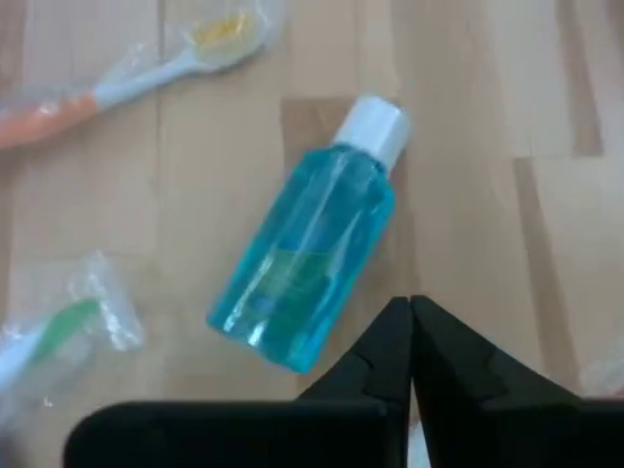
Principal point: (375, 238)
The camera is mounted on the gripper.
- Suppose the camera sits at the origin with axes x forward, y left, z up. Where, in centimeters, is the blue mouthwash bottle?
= 13.0, 2.1, -0.5
